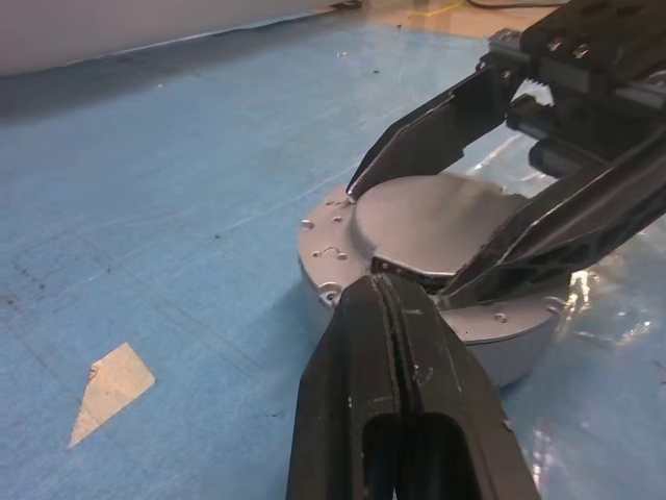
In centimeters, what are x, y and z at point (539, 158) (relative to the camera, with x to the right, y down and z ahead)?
(7.9, -3.6, 15.4)

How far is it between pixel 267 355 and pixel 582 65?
0.135 meters

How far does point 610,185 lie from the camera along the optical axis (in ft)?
0.332

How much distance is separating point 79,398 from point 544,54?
186mm

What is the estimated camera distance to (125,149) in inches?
11.00

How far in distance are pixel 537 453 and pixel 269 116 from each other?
0.289m

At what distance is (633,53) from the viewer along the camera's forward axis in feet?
0.353

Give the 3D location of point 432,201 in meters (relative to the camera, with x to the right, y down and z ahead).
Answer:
(0.034, -0.018, 0.140)

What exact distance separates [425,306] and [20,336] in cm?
15.8

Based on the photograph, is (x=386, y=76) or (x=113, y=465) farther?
(x=386, y=76)

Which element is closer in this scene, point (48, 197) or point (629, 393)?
point (629, 393)

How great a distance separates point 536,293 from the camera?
11.4 centimetres

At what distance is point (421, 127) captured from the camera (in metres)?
0.146

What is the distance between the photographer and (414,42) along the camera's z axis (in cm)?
51.6

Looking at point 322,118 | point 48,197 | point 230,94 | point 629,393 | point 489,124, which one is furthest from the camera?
point 230,94

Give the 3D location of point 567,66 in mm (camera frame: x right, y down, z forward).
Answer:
(70, -56, 120)

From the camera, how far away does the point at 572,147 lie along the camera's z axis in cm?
14.2

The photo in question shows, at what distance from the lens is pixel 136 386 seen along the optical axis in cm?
13.7

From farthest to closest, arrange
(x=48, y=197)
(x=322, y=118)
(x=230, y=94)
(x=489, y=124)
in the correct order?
(x=230, y=94)
(x=322, y=118)
(x=48, y=197)
(x=489, y=124)

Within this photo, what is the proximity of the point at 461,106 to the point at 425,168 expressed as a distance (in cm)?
2.5

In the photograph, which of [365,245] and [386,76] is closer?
[365,245]

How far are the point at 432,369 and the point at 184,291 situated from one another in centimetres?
13.3

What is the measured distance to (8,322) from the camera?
0.161 metres
